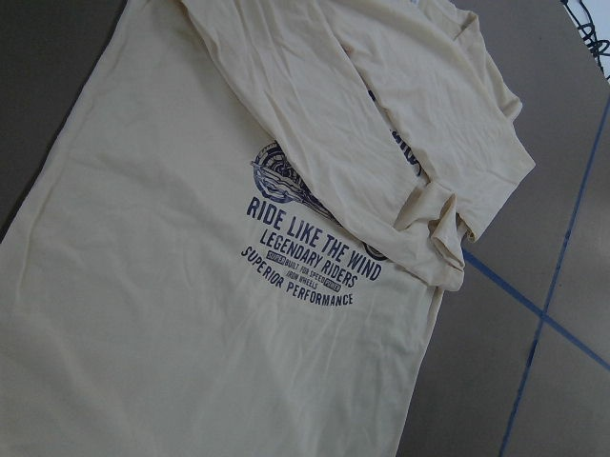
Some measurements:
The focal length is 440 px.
How far away from the viewer does point [26, 312] sit? Use centimeters. Return JSON.
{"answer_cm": 27.5}
Please compare point [66, 242] and point [351, 237] and say which is nearer to the camera. Return JSON.
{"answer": "point [66, 242]"}
How far does the camera sit from point [442, 376]? Use centimeters. Return JSON.
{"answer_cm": 51.3}
Point [538, 136]: how much farther than point [142, 85]? Use centimeters. Return JSON.
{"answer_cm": 29.6}
Could you work out the distance between point [351, 237] and point [538, 136]? Use centimeters. Return JSON.
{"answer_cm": 35.7}
Point [21, 78] — depth? Use centimeters. Return JSON.
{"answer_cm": 26.8}
What distance is there between point [442, 376] and point [66, 242]? Use centimeters. Return JSON.
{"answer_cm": 41.9}
